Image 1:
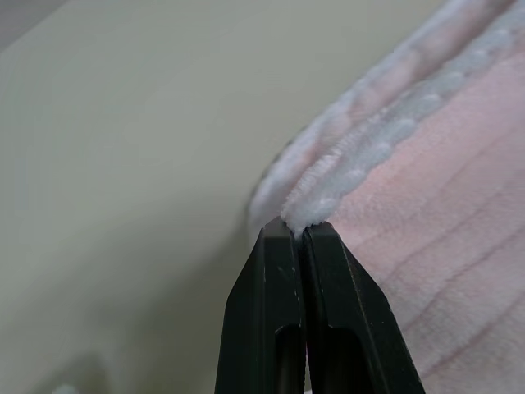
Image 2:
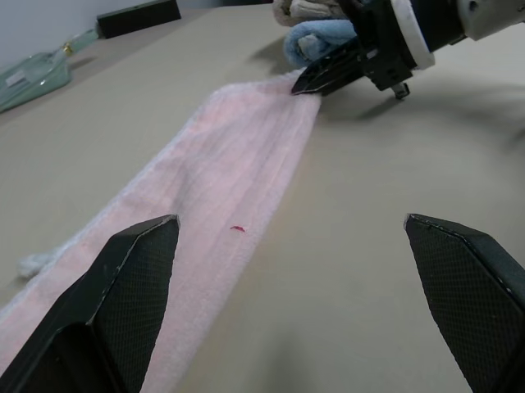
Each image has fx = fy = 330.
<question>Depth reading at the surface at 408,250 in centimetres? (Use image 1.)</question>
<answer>10.2</answer>
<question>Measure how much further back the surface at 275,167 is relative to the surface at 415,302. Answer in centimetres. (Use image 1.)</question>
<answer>4.1</answer>
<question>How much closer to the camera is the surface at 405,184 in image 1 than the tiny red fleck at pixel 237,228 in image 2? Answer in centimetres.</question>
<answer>8.4</answer>
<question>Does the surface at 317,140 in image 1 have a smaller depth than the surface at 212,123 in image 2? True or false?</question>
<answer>true</answer>
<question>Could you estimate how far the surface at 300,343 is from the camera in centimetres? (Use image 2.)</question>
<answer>14.3</answer>
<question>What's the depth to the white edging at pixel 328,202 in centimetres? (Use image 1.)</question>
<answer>9.7</answer>
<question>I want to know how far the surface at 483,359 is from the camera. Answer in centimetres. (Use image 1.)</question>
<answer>8.5</answer>
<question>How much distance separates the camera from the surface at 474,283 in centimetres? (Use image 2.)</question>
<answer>6.8</answer>
